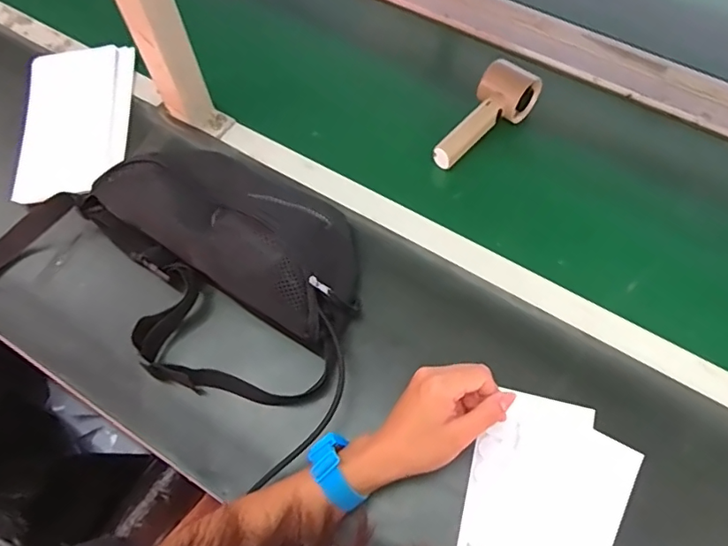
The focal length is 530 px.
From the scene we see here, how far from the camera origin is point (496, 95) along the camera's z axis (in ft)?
2.01

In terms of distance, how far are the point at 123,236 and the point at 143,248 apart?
26 mm

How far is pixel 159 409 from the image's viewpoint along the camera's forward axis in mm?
524

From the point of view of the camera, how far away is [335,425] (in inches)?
20.57

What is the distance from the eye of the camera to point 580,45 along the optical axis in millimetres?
702

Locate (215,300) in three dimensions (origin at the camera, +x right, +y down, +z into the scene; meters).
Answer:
(-0.150, 0.028, 0.551)

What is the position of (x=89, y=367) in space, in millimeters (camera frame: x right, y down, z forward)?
(-271, 94, 545)

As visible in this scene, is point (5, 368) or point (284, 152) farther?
point (5, 368)

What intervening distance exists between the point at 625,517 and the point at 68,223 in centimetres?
62.0

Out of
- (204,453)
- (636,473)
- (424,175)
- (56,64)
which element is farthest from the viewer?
(56,64)

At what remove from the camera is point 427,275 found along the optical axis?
546mm

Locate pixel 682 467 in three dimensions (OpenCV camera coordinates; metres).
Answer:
(0.275, 0.168, 0.444)

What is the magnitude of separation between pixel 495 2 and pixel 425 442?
2.055 ft

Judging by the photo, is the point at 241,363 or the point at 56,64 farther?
the point at 56,64

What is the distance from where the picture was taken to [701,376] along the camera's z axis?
480 mm

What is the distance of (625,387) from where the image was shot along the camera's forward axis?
0.47 m

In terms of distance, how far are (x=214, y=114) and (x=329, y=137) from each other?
0.14m

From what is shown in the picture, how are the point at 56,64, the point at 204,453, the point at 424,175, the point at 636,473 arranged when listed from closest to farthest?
1. the point at 636,473
2. the point at 204,453
3. the point at 424,175
4. the point at 56,64

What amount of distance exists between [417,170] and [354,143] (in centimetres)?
8.2

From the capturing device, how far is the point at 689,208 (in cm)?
58.8

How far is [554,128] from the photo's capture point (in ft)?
2.09

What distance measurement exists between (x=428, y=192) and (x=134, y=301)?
1.099 ft

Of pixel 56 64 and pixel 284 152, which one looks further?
pixel 56 64
